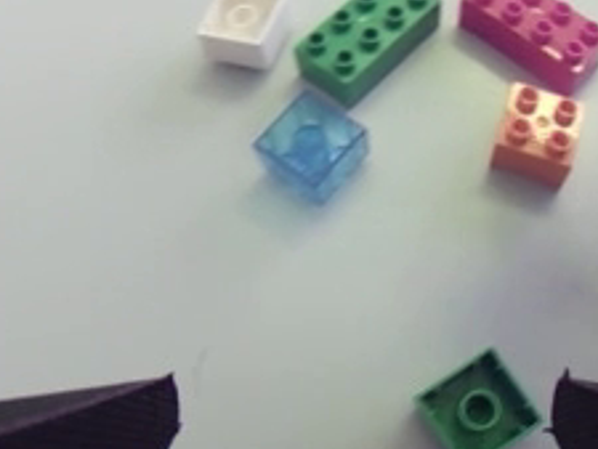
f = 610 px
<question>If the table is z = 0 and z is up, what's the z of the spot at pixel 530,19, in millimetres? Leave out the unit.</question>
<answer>18</answer>
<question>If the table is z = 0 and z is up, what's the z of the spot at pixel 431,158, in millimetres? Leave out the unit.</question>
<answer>0</answer>
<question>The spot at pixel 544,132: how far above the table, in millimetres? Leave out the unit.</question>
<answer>19</answer>
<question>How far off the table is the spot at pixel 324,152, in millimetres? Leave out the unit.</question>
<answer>21</answer>
